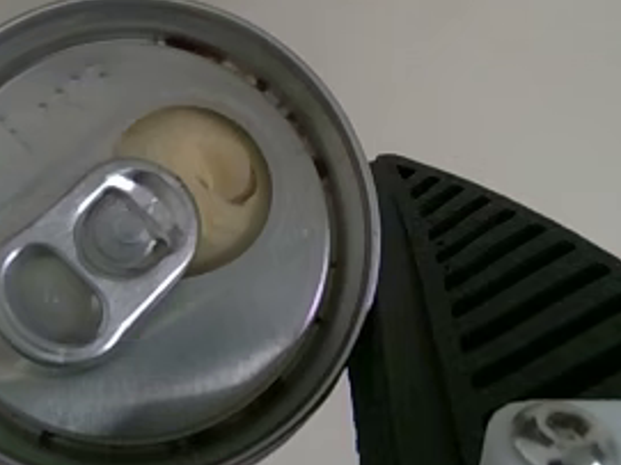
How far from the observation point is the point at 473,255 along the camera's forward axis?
0.341 feet

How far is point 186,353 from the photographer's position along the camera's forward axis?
10.0 cm

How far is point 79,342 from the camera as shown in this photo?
0.096 m

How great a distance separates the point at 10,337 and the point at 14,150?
0.072 ft

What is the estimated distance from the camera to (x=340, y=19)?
0.279 meters

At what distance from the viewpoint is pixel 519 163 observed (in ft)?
0.938

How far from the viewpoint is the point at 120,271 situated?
9.7 centimetres

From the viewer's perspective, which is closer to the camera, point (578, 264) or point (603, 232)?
point (578, 264)

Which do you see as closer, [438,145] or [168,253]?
[168,253]

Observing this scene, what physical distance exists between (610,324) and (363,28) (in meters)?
0.203

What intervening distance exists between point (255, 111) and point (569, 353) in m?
0.043

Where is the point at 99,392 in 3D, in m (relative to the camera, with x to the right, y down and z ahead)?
(-0.023, 0.017, 0.098)

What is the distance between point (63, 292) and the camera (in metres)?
0.096

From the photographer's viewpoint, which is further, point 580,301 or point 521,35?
point 521,35

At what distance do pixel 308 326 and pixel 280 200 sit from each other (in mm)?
15

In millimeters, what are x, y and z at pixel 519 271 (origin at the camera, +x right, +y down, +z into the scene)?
(22, 4, 102)

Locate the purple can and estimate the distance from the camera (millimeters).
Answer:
[129,397], 99 millimeters

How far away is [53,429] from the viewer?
0.317 ft
